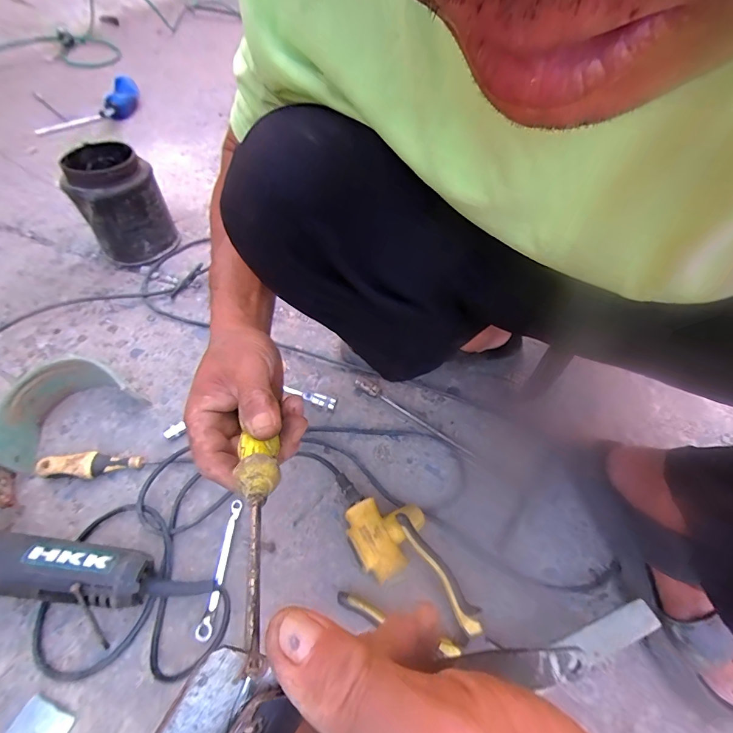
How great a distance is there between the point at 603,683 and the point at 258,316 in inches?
19.75

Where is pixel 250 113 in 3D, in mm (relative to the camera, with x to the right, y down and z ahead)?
(-101, -220, 326)

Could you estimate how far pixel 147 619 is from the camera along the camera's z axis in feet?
1.293

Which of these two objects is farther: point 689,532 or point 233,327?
point 689,532

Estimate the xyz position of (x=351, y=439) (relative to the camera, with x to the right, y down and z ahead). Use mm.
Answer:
(-21, 102, 524)

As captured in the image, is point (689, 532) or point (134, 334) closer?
point (689, 532)

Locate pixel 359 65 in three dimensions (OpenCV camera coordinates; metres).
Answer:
(-0.004, -0.171, 0.213)

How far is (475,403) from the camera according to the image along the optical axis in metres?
0.565

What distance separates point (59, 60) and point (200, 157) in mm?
1243

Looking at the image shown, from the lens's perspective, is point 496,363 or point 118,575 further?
point 496,363

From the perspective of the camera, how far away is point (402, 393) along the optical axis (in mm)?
575

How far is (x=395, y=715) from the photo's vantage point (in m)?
0.104

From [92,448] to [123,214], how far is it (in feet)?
1.319

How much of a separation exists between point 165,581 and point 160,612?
0.094 ft

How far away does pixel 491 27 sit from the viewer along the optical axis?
2.80 inches

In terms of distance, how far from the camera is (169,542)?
17.12 inches

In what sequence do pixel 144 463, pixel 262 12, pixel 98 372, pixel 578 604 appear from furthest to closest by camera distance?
pixel 98 372 → pixel 144 463 → pixel 578 604 → pixel 262 12

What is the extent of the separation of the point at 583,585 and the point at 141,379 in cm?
65.5

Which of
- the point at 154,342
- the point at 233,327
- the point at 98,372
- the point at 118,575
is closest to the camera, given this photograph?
the point at 233,327

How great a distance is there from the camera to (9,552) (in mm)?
367

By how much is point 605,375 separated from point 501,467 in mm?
249

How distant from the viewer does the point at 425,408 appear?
556 millimetres

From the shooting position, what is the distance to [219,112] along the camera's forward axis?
1.191 meters
